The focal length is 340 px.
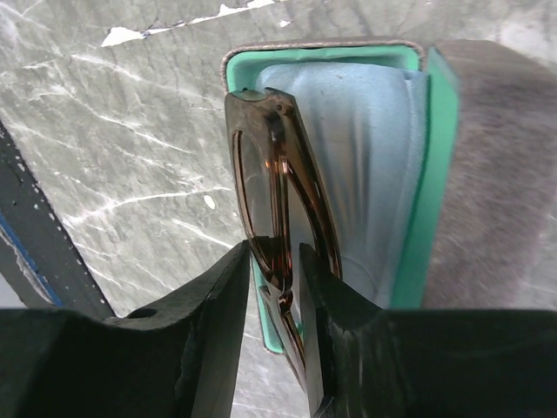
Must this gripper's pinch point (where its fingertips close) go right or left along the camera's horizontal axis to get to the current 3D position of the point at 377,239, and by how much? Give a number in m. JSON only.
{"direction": "right", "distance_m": 0.047}

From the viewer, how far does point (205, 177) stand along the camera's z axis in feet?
0.583

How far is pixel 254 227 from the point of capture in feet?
0.458

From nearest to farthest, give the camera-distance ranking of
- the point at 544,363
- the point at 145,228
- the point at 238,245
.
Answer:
the point at 544,363
the point at 238,245
the point at 145,228

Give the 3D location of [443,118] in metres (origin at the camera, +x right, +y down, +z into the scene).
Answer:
(0.056, -0.031, 0.120)

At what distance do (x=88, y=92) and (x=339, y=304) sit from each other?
170mm

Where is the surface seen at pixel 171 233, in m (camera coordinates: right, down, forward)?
(-0.069, 0.016, 0.210)

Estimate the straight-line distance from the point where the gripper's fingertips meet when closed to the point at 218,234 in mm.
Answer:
58

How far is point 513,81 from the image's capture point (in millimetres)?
110

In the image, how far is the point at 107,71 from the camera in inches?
6.48

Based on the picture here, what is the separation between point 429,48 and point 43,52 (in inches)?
7.17

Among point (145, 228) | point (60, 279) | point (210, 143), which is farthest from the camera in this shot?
point (60, 279)

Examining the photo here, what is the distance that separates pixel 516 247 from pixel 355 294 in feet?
0.303

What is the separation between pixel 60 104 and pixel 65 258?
0.442ft

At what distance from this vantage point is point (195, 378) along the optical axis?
0.207 feet

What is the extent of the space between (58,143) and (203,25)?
0.126 m

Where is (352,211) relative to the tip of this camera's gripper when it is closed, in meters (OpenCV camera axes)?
(0.035, -0.017, 0.001)

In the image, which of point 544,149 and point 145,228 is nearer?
point 544,149

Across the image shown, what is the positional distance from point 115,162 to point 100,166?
0.043 feet

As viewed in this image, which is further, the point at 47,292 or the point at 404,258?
the point at 47,292

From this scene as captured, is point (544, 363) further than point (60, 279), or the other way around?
point (60, 279)

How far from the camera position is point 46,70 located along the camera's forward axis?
0.581 feet

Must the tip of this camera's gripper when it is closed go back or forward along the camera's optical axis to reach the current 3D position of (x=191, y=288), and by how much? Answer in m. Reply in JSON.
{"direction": "back", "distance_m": 0.057}

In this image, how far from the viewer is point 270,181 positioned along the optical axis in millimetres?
123

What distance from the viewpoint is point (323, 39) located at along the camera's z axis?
0.125 metres

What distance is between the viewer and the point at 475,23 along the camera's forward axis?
0.355 feet

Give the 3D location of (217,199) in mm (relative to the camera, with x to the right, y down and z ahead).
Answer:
(-36, -4, 183)
